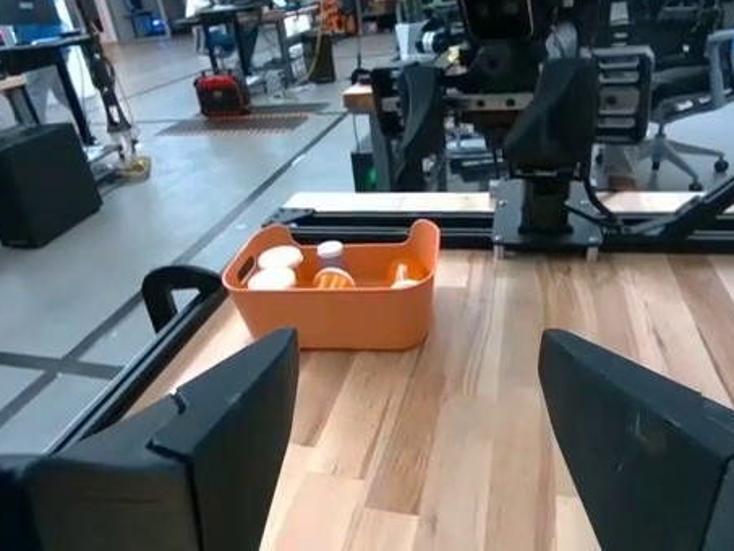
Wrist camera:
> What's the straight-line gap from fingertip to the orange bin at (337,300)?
It measures 35 centimetres.
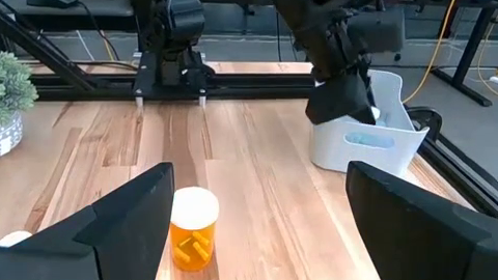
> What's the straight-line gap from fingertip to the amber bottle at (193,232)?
It measures 19 centimetres.
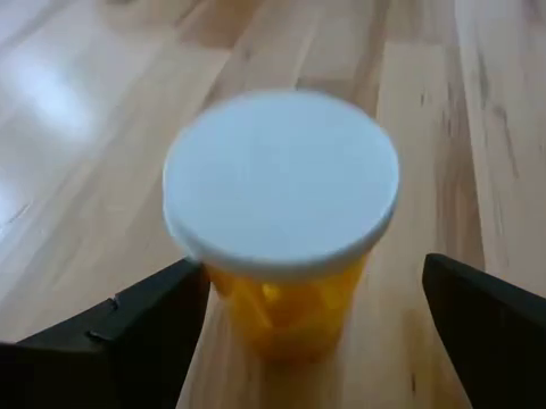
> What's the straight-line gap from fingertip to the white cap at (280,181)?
It measures 5 centimetres.
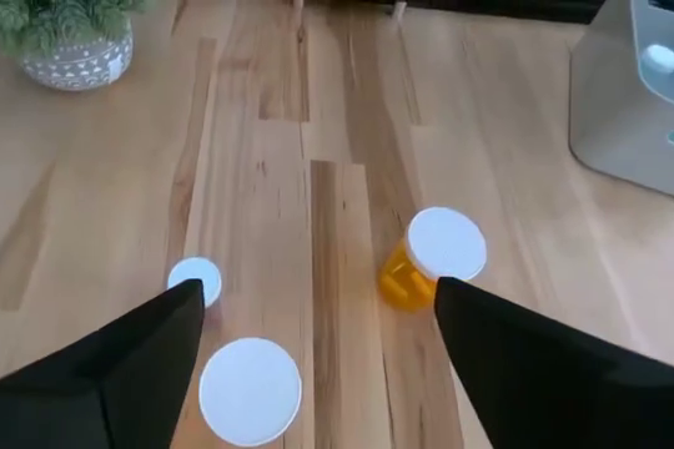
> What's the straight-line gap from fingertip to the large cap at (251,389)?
It measures 9 centimetres.
